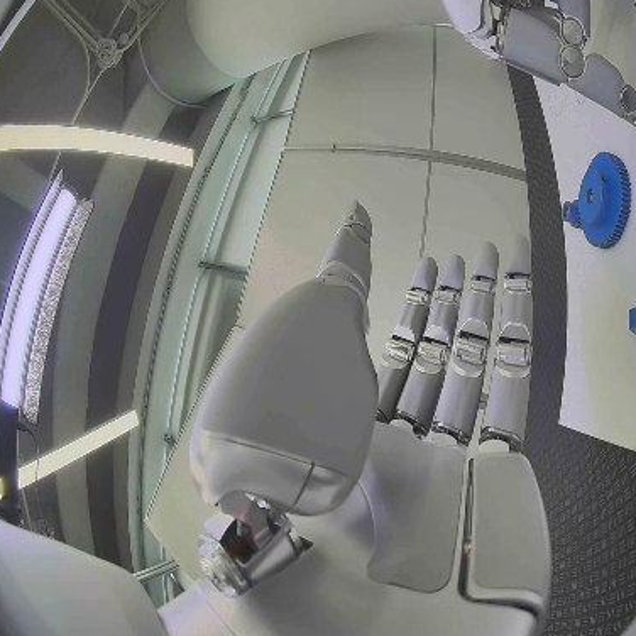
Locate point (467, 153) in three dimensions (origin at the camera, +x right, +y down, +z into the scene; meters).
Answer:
(0.738, -0.653, 0.865)

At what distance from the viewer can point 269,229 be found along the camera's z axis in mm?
1328

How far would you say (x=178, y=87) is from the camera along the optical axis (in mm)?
1506

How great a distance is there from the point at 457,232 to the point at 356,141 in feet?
2.34

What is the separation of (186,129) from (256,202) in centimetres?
119.1

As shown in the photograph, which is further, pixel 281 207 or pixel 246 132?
pixel 246 132

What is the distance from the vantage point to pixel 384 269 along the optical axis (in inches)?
39.37

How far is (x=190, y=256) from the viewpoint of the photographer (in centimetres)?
172.3

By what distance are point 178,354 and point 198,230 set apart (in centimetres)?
83.1

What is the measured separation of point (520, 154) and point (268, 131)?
188.6cm

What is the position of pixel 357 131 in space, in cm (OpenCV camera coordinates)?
(21.5, -87.0, 114.4)

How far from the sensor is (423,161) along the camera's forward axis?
3.153 ft

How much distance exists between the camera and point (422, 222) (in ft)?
3.09

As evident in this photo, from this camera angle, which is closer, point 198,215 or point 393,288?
point 393,288

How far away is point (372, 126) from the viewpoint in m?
1.10

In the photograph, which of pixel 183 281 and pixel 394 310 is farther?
pixel 183 281

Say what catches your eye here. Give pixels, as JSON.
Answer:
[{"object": "gear", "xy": [604, 200]}]

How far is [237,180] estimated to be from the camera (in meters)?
1.83
